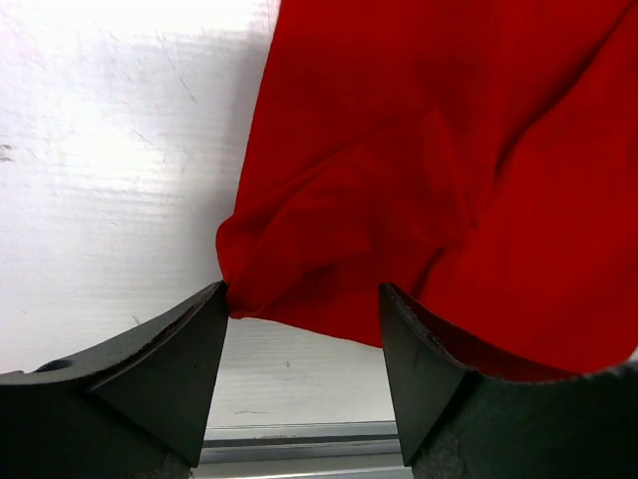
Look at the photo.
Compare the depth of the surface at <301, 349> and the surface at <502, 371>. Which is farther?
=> the surface at <301, 349>
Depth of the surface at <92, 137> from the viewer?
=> approx. 0.14 meters
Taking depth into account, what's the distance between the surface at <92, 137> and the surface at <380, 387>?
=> approx. 0.17 meters
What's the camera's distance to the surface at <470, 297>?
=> approx. 0.18 meters
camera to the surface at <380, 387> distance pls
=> approx. 0.20 meters
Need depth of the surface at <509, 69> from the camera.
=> approx. 0.14 meters
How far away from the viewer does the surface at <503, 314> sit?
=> approx. 0.19 meters
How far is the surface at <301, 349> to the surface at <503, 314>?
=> approx. 0.10 meters
